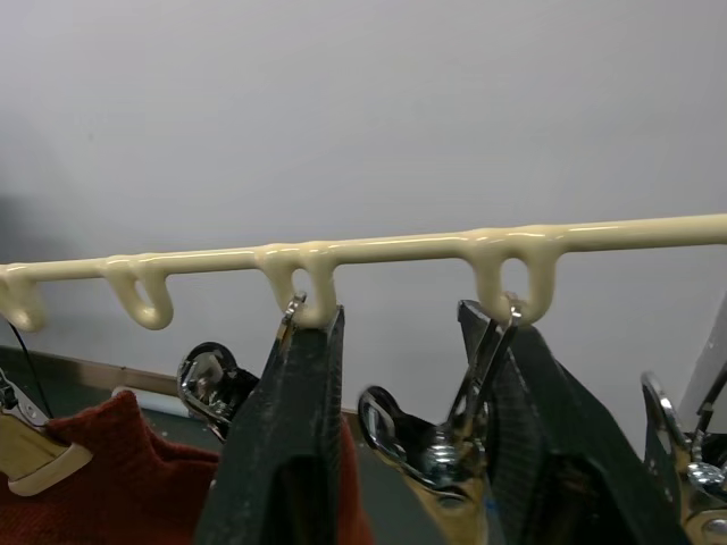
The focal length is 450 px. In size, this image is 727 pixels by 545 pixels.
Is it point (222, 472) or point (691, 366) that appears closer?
point (222, 472)

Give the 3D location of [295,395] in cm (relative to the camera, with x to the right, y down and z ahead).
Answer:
(-1.0, 1.9, 6.7)

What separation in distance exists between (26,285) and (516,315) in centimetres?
10.8

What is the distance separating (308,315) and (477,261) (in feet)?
0.105

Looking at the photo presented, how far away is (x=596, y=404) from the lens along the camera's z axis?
6.8cm

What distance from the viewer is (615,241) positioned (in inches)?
2.94

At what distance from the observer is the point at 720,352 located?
72.9 cm

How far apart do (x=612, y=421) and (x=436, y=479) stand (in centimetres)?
3.4

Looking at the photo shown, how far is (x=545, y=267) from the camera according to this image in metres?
0.077

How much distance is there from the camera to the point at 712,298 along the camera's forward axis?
0.726 meters

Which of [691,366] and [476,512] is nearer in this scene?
[476,512]

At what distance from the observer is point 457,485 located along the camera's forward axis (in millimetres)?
83

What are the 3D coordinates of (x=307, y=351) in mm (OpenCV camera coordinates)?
(-10, 14, 76)

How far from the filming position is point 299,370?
2.86 inches

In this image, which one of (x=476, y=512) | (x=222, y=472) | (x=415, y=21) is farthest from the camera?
(x=415, y=21)

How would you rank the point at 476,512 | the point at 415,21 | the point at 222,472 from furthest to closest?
the point at 415,21
the point at 476,512
the point at 222,472

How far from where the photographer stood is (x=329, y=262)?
0.085 meters

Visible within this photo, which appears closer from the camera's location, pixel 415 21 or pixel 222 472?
pixel 222 472

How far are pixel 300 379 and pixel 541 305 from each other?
0.146 ft

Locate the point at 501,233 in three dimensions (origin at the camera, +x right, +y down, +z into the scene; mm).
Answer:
(24, -6, 76)

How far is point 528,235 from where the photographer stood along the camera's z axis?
75 mm
